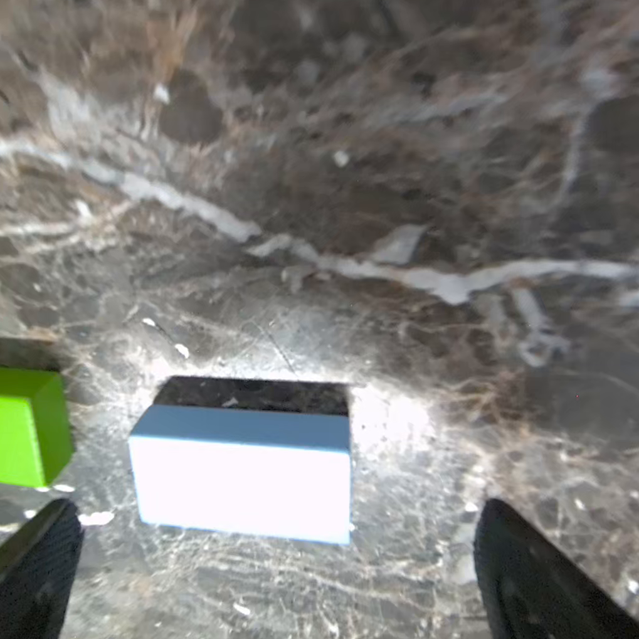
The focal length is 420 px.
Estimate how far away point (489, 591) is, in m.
0.09
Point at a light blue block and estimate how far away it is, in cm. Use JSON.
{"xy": [239, 471], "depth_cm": 11.0}
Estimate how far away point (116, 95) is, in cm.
10.4
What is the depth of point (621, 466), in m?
0.11
